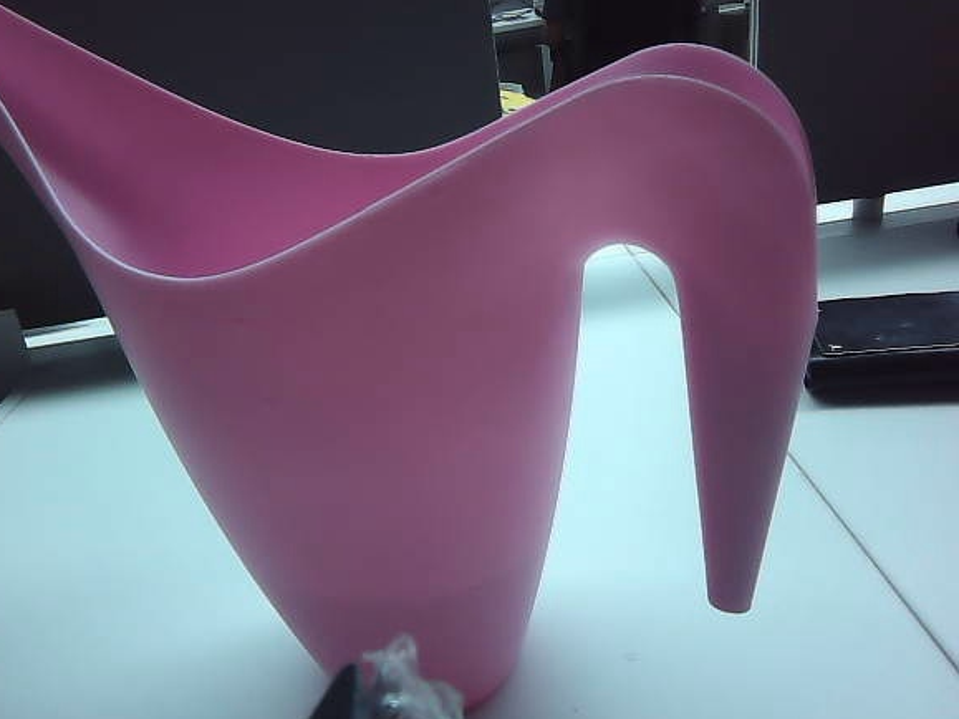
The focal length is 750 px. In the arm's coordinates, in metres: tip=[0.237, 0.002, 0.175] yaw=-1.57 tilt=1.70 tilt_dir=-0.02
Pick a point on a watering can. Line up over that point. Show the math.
Watering can: pixel (398, 418)
Going straight down, the gripper lands: below the picture
Gap right in the picture ≈ -0.005 m
Gap up in the picture ≈ 0.094 m
Picture right, in the arm's axes = (cos(yaw), sin(yaw)) = (cos(-1.57), sin(-1.57)) = (0.001, -1.000)
Picture up, in the arm's axes = (-sin(yaw), cos(yaw)) = (1.000, 0.001)
Move = gap right × picture right + gap up × picture up = -0.005 × (0.001, -1.000) + 0.094 × (1.000, 0.001) = (0.094, 0.005) m
Target = tip + move = (0.237, 0.002) + (0.094, 0.005) = (0.331, 0.007) m
Distance to move = √(0.094² + 0.005²) = 0.094 m
Already lined up (within 0.02 m)? 0.094 ≥ 0.02, so no
